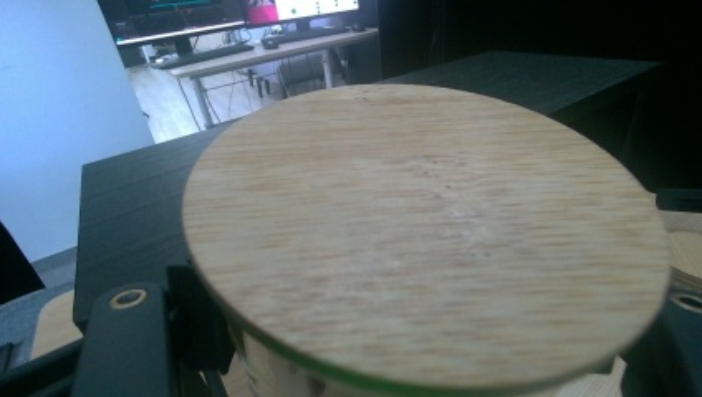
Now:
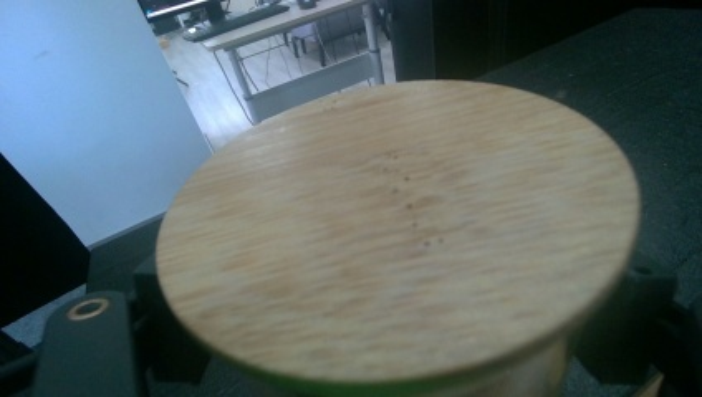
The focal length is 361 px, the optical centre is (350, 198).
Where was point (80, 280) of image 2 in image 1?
[15, 293]
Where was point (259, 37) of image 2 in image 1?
[224, 69]
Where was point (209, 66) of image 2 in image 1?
[172, 100]
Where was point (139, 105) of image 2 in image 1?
[100, 124]
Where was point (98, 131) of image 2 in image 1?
[53, 147]
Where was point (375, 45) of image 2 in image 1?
[332, 87]
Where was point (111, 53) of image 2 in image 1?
[77, 74]
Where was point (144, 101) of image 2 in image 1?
[105, 121]
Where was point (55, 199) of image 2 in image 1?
out of view
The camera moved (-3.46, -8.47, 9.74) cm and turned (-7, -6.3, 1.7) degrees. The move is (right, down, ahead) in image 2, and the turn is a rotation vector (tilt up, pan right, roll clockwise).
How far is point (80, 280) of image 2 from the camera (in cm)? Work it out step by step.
In image 1: (15, 293)
Lens distortion: small
With the camera's turn undone = (15, 293) rotated by (7, 6.3, -1.7) degrees = (91, 249)
Shift in y = 249 - 280 = -31 px
Pixels from centre = 249 - 198 = 51 px
Depth = (focal length * move down - pixels from centre * move ahead) / shift = (361 * (-8.47) - 51 * 9.74) / (-31) = (-3057.67 - 496.74) / (-31) = -3554.41 / (-31) = 114.7 cm
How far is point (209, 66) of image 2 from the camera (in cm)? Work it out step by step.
In image 1: (172, 100)
Lens distortion: small
With the camera's turn undone = (172, 100) rotated by (7, 6.3, -1.7) degrees = (210, 62)
Shift in y = 62 - 66 = -4 px, too small to triangulate
Estimated depth: about 413.6 cm
